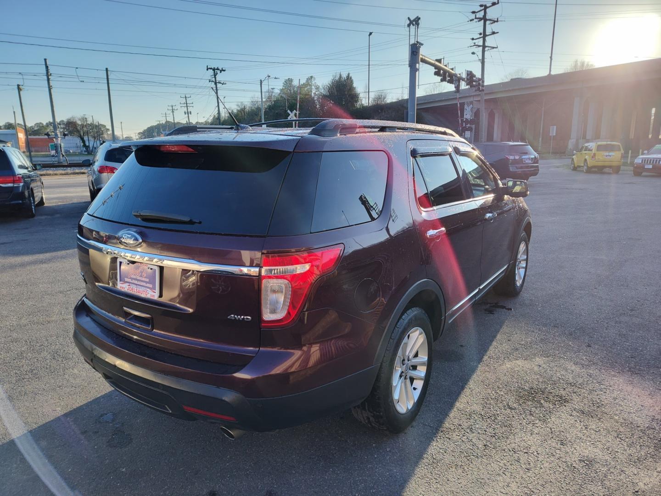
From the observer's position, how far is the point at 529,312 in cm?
484

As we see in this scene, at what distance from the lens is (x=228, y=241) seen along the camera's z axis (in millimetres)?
2039

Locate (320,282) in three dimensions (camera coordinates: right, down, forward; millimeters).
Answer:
(-46, 163, 2086)

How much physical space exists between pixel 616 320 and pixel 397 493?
3.49 metres

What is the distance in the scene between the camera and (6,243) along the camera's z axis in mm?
8164

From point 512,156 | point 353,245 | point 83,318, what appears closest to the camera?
point 353,245

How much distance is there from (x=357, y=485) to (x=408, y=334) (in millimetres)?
888

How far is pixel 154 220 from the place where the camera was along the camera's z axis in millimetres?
2289

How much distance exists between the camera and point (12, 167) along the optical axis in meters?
9.67

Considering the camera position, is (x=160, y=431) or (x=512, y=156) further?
(x=512, y=156)

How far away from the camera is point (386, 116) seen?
71.1 meters

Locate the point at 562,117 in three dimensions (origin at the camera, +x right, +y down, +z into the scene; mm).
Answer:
(33547, -18918, 64438)

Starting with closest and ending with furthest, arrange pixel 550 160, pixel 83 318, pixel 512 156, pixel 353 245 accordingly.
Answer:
pixel 353 245, pixel 83 318, pixel 512 156, pixel 550 160

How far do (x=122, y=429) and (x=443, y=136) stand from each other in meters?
3.23

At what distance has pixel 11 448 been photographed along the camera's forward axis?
8.72 feet

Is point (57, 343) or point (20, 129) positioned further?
point (20, 129)

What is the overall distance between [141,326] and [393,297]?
137 cm

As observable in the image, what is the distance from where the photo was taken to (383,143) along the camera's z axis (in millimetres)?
2771

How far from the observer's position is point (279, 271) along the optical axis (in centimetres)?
200

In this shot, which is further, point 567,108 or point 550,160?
point 567,108

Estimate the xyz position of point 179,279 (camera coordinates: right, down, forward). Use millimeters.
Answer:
(-726, 151, 2141)

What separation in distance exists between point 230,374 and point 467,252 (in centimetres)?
226

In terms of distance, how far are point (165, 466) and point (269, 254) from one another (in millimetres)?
1477
